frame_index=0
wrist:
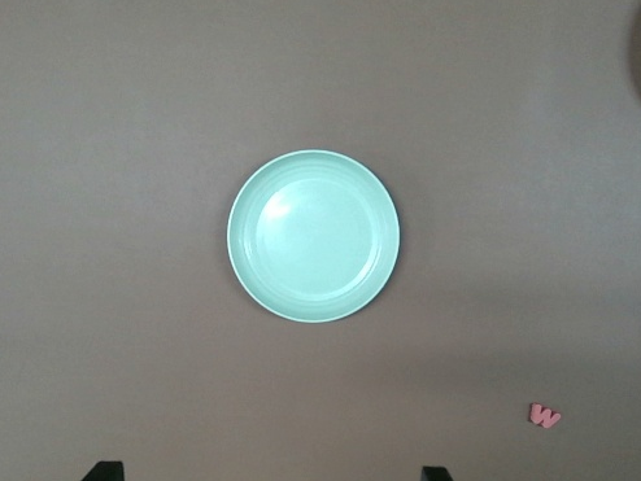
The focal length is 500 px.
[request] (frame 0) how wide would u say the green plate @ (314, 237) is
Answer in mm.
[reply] About 202 mm.
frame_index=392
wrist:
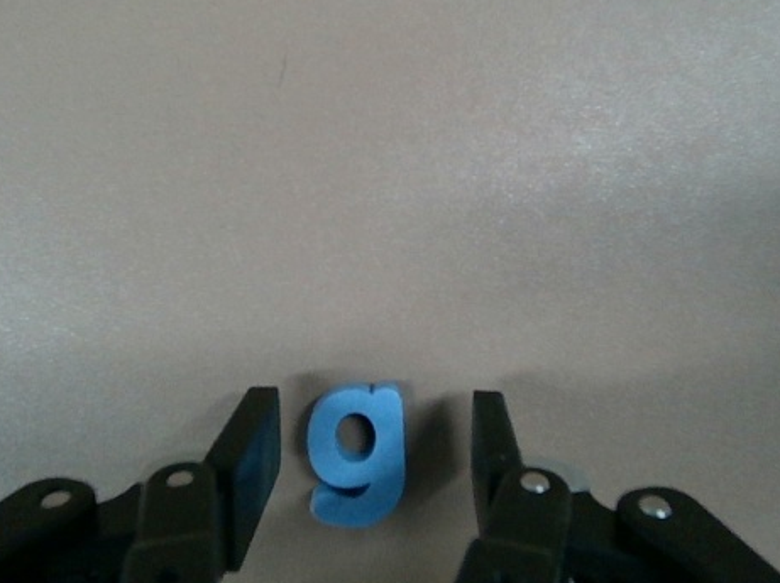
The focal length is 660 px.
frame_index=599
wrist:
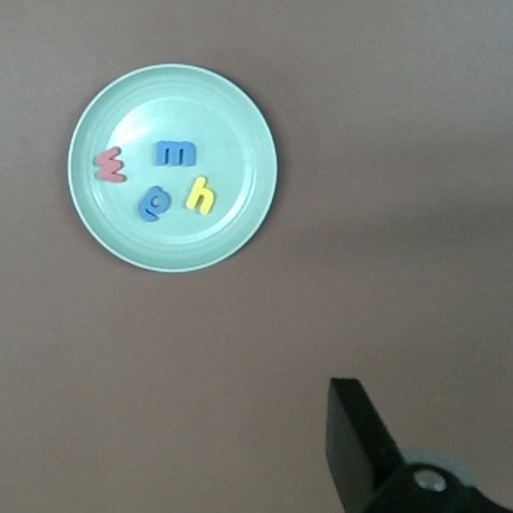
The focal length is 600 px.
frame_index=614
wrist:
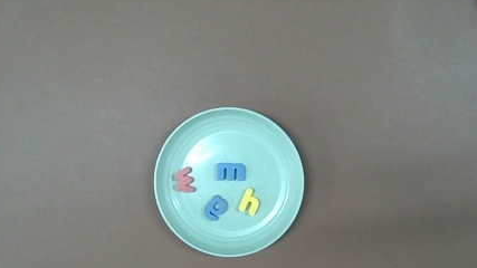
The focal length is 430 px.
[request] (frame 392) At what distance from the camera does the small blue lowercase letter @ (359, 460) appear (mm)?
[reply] About 162 mm.
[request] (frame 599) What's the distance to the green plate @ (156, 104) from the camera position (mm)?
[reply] About 590 mm.
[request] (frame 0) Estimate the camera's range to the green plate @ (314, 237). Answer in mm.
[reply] About 605 mm.
